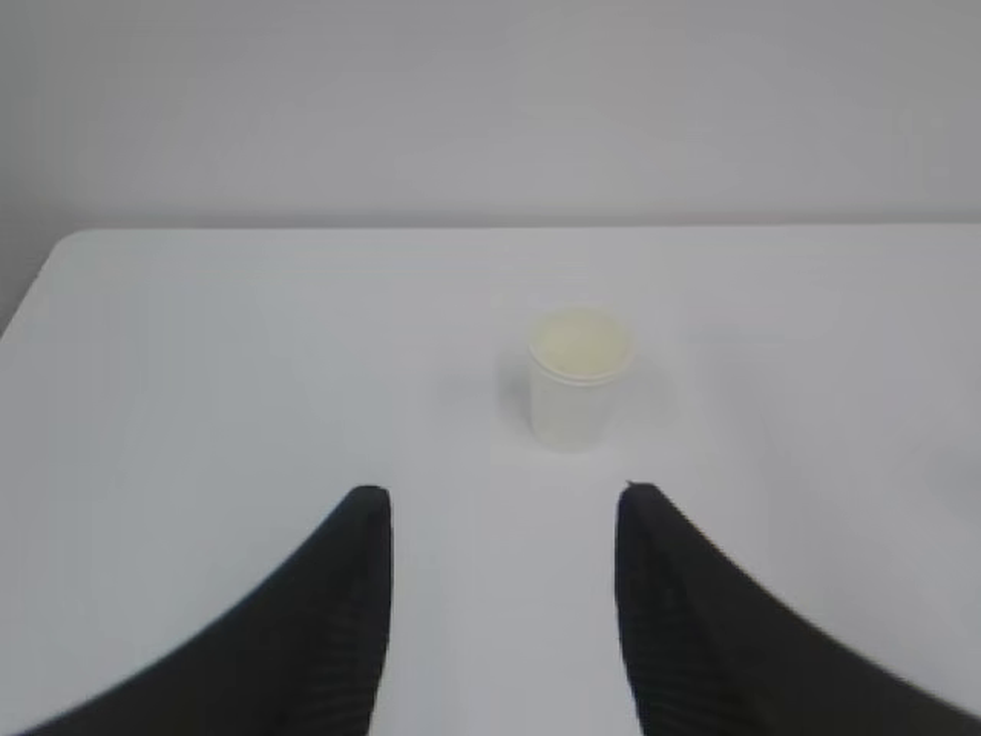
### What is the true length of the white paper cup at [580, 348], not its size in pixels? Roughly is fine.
10 cm

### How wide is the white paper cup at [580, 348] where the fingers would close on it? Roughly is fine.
6 cm

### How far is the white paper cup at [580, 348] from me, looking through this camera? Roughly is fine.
53 cm

